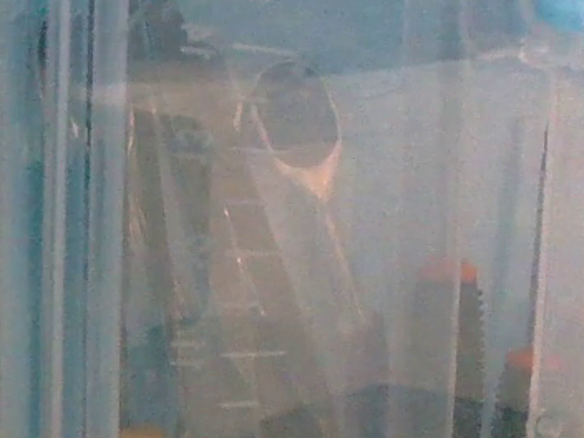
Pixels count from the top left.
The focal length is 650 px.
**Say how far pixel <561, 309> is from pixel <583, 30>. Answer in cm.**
3.6

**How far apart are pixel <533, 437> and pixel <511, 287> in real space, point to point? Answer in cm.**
2.0

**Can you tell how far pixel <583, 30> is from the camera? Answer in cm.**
8.5

